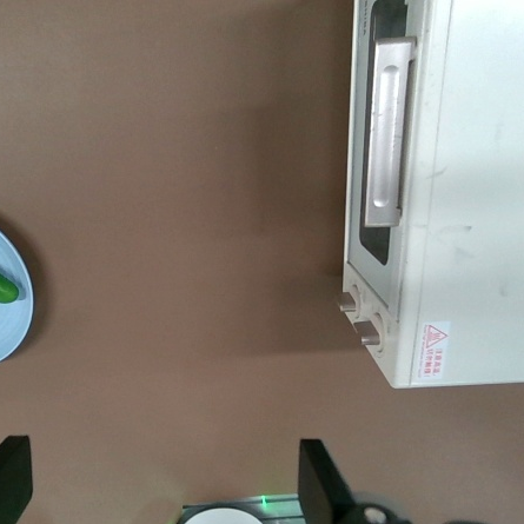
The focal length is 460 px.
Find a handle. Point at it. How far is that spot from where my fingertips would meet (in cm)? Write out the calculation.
Where the fingertips would meet: at (173, 439), depth ≈ 15.5 cm
Handle: at (393, 53), depth ≈ 31.0 cm
Forward = object depth - fingertip depth = 31.0 - 15.5 = 15.5 cm
Right of the fingertips ≈ 14.2 cm
Down from the fingertips ≈ -21.2 cm
Distance = √(forward² + right² + down²) = √(15.5² + 14.2² + (-21.2)²) = 29.9 cm
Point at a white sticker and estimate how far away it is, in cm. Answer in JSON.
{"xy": [436, 332], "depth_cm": 37.0}
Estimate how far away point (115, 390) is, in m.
0.631
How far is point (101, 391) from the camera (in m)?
0.631
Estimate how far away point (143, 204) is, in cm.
53.6
